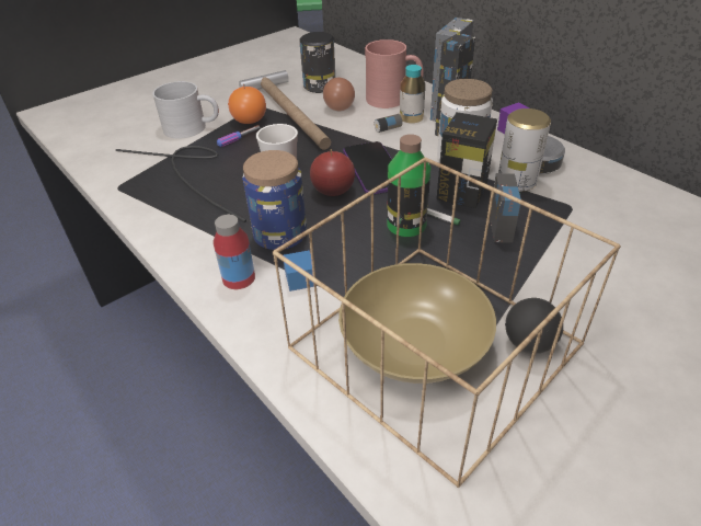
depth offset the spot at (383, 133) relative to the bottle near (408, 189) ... 0.300 m.
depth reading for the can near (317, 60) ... 1.194 m.
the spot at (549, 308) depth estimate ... 0.653 m.
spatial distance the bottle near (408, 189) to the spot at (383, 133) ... 0.336 m.
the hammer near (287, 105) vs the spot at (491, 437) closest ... The spot at (491, 437).
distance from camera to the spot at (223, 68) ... 1.363 m.
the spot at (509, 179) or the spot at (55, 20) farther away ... The spot at (55, 20).
